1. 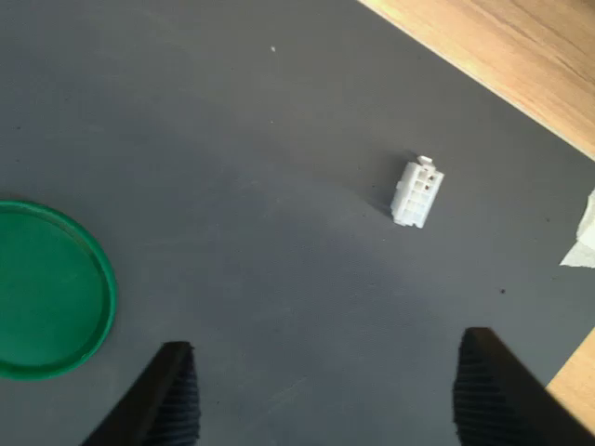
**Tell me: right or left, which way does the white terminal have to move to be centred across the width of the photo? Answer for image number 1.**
left

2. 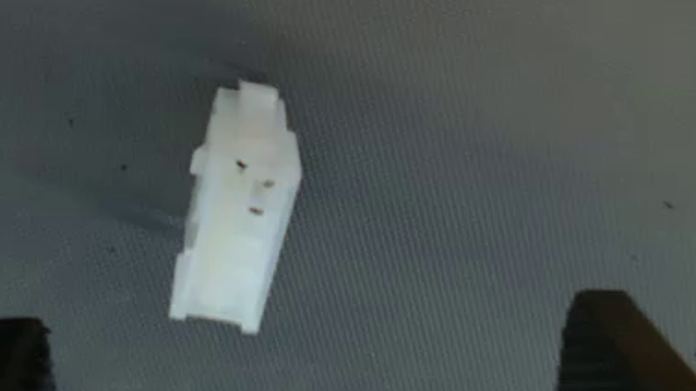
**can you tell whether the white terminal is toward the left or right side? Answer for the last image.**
left

